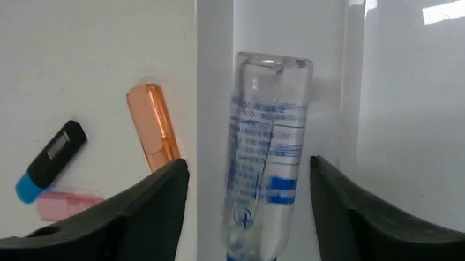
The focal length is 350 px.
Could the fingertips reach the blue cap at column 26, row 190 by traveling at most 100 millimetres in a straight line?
nope
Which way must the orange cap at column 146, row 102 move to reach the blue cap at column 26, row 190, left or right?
left
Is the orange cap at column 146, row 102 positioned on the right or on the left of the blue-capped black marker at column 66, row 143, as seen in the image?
right
